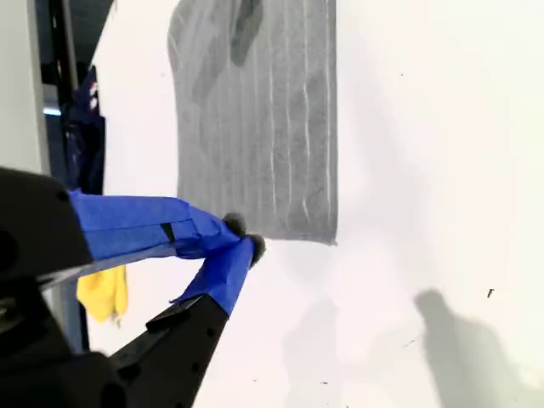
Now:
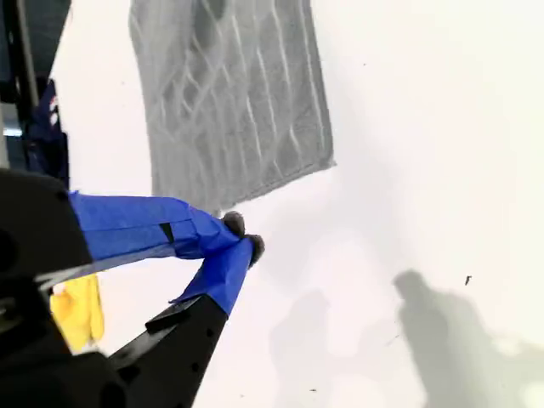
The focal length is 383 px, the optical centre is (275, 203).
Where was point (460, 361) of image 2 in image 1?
[475, 372]
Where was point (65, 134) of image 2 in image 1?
[104, 118]
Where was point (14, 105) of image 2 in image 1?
[54, 87]
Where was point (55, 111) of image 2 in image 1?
[95, 96]
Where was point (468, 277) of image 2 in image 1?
[491, 290]
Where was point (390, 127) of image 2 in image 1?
[424, 137]
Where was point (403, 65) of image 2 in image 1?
[442, 76]
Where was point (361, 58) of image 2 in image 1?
[400, 67]
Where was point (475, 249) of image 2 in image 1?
[500, 264]
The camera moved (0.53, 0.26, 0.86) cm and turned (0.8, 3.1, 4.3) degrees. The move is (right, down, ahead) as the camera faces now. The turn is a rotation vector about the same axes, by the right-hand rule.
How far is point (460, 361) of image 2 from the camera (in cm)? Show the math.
Same point in image 1: (475, 372)
Lens distortion: small
With the camera's turn undone = (475, 372) rotated by (-0.8, -3.1, -4.3) degrees = (462, 359)
Shift in x = 462 - 460 = 2 px, too small to triangulate
Depth by eye ≈ 20.8 cm
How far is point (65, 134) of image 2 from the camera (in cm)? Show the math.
Same point in image 1: (104, 118)
Lens distortion: small
With the camera's turn undone = (104, 118) rotated by (-0.8, -3.1, -4.3) degrees = (73, 136)
Shift in x = 73 - 65 = 8 px, too small to triangulate
Depth by eye ≈ 59.9 cm
